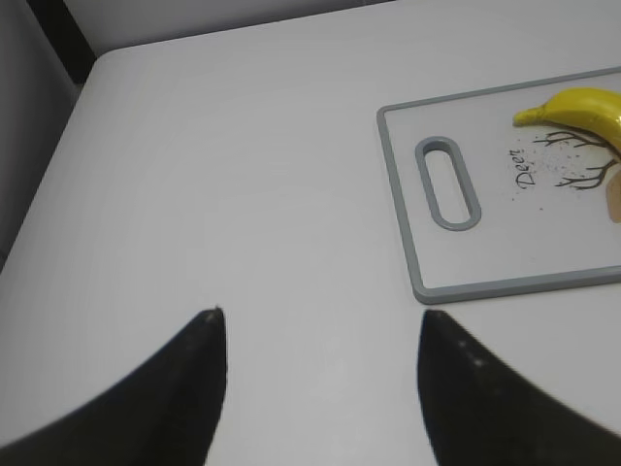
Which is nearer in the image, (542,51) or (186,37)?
(542,51)

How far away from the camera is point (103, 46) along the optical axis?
68.1cm

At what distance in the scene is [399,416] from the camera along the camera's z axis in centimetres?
31.6

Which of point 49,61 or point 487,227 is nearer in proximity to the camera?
point 487,227

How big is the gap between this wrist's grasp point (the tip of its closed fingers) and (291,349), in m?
0.246

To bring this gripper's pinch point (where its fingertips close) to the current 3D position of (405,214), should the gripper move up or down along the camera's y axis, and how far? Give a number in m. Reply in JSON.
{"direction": "up", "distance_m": 0.037}

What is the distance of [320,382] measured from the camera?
1.109 ft

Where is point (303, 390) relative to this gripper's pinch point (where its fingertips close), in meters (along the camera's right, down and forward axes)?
(-0.009, 0.088, 0.216)

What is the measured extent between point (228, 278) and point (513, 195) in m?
0.252

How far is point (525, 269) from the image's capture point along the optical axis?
1.187 feet

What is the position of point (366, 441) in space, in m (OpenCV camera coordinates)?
(0.034, 0.143, 0.309)

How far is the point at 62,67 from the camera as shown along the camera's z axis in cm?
66.4

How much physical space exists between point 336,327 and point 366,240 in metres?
0.083

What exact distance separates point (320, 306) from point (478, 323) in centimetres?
11.8

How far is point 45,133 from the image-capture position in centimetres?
59.8

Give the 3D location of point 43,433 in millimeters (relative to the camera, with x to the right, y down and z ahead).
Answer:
(-39, 31, 69)

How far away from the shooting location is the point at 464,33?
1.865 ft

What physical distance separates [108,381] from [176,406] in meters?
0.325

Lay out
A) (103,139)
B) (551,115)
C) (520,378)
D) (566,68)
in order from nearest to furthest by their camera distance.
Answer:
(520,378) → (551,115) → (566,68) → (103,139)

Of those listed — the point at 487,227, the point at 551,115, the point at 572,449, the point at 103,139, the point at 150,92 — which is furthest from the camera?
the point at 150,92

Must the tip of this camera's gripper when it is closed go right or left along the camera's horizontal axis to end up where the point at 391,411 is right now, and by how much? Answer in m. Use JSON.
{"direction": "right", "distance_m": 0.050}

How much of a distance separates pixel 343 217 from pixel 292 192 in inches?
2.35

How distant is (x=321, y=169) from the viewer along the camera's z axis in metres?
0.468

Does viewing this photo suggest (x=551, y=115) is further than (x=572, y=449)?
Yes

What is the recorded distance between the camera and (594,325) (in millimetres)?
332

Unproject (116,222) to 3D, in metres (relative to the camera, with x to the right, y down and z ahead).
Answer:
(-0.192, 0.004, 0.468)

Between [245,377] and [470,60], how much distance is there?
41.3 cm
